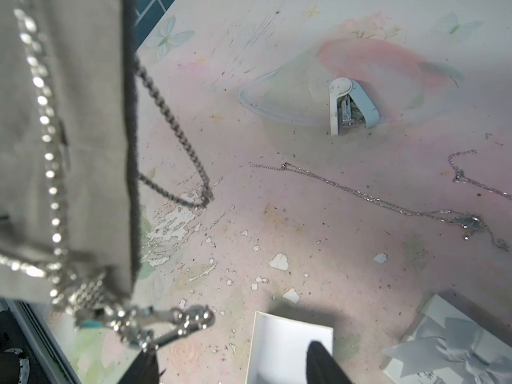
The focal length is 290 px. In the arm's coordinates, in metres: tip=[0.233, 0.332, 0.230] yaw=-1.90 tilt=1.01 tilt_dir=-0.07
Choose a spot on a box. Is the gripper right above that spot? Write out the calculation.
Box: pixel (289, 363)
Going straight down, the gripper lands at: (311, 358)
Gap right in the picture: about -0.022 m
Gap up in the picture: about -0.004 m
Picture right, in the arm's axes = (cos(yaw), sin(yaw)) = (cos(-1.90), sin(-1.90)) = (-0.323, -0.946)
Picture up, in the arm's axes = (-sin(yaw), cos(yaw)) = (0.946, -0.323)
Move = gap right * picture right + gap up * picture up = -0.022 * (-0.323, -0.946) + (-0.004) * (0.946, -0.323) = (0.003, 0.022) m
Goal = tip + move = (0.233, 0.332) + (0.003, 0.022) = (0.236, 0.354) m
Length of the move = sqrt(0.003^2 + 0.022^2) = 0.022 m
Lined up (within 0.02 m)? 0.022 >= 0.02, so no
